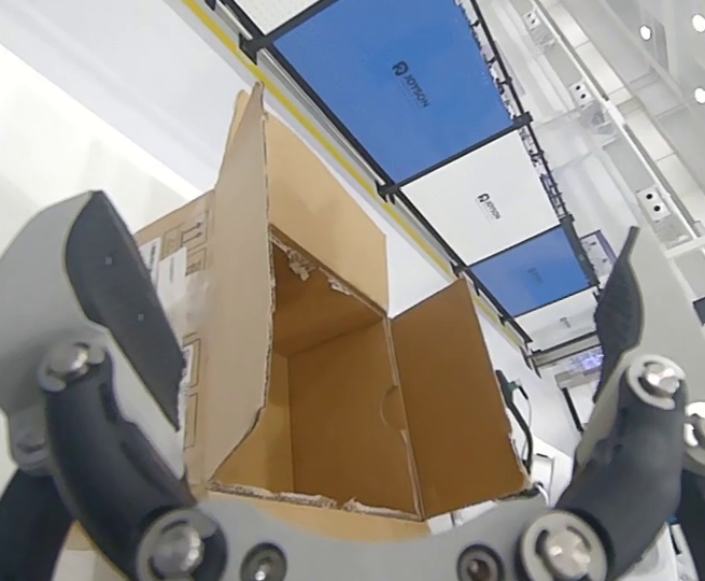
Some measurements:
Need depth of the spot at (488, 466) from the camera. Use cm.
52.6

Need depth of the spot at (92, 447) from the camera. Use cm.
7.5

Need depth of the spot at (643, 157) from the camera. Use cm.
622.0

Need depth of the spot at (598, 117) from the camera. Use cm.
635.0

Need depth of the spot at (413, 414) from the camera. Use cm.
59.9

